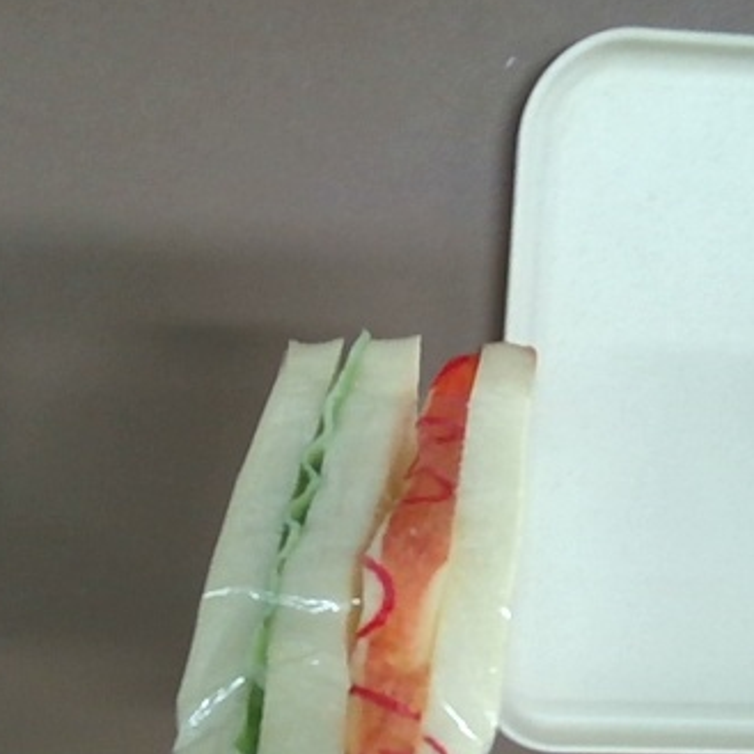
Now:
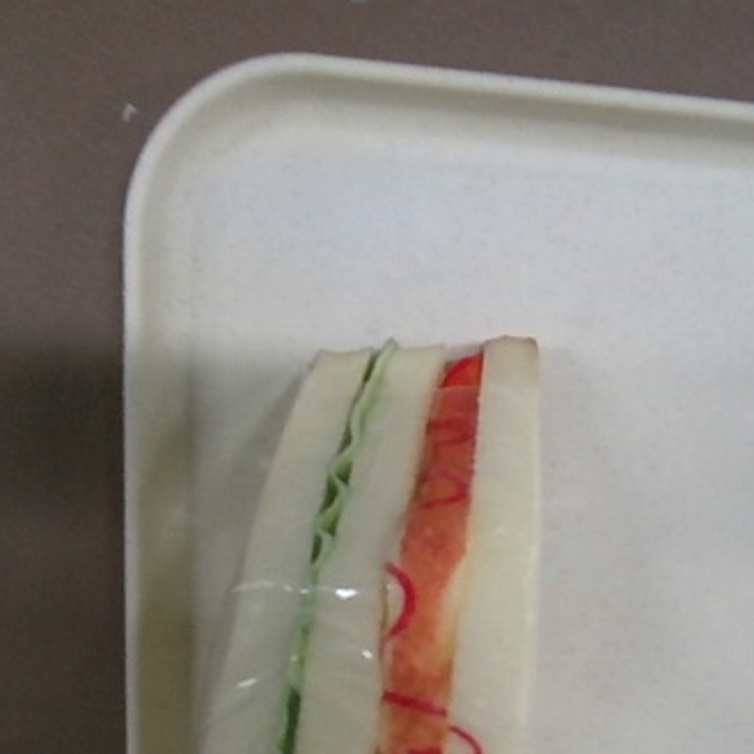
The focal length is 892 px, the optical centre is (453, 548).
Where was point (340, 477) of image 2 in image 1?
moved
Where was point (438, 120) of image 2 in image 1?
[696, 64]
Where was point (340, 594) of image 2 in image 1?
moved
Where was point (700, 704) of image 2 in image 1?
out of view
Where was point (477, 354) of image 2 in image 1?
moved
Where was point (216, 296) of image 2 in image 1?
[553, 183]
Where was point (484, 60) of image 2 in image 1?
[726, 22]
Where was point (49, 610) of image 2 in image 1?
hidden
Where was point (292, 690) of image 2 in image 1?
moved
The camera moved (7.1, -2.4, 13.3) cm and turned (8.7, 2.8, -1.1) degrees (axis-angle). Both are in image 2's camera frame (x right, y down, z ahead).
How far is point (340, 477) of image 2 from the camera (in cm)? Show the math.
Same point in image 1: it moved, so can't triangulate
Estimated depth ≈ 15.3 cm
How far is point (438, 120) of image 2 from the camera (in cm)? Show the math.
Same point in image 1: (696, 64)
Lens distortion: small
Without the rotation = (696, 64) rotated by (-8.7, -2.8, 1.1) degrees = (643, 235)
Shift in x = 643 - 438 = 205 px
Pixels from centre = 643 - 453 = 190 px
Depth = (focal length * move right - pixels from centre * move ahead) / shift = (892 * 7.1 - 190 * 13.3) / 205 = (6333.2 - 2527) / 205 = 3806.2 / 205 = 18.6 cm
